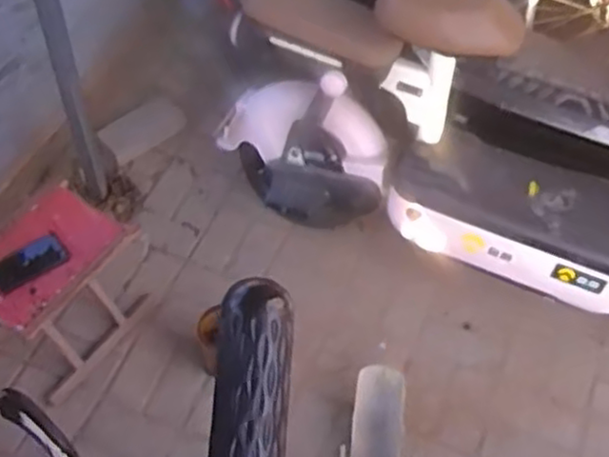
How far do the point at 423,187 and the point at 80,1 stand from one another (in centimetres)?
109.5

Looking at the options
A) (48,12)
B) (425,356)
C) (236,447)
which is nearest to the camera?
(236,447)

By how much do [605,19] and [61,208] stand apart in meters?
1.316

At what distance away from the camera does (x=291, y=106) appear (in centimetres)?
152.2

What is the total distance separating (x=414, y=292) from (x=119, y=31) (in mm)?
1245

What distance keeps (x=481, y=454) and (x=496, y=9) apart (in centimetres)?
87.6

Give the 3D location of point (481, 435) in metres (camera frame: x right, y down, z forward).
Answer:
(0.371, 0.433, 1.509)

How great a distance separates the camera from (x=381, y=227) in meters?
1.753

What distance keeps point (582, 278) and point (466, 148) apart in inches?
14.02

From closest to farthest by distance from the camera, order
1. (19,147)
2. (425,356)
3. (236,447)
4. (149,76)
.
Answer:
(236,447) < (425,356) < (19,147) < (149,76)

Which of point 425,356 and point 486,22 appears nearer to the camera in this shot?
point 486,22

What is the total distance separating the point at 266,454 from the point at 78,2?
1.846 metres

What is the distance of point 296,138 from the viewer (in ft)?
5.077

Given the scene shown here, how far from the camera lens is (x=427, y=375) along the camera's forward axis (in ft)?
5.219

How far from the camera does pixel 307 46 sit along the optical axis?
143.9 centimetres

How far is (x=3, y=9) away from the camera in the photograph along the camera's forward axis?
1.645 m

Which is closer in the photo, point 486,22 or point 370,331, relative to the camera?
point 486,22

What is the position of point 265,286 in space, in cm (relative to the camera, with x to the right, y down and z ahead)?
(-1.7, 2.5, 31.2)

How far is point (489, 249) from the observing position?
1.463m

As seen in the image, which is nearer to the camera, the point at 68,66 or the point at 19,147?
the point at 68,66

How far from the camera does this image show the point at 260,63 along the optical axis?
150.3 centimetres

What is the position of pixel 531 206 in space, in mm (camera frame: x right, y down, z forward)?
(454, -45, 1449)

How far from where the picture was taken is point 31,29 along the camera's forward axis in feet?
5.631
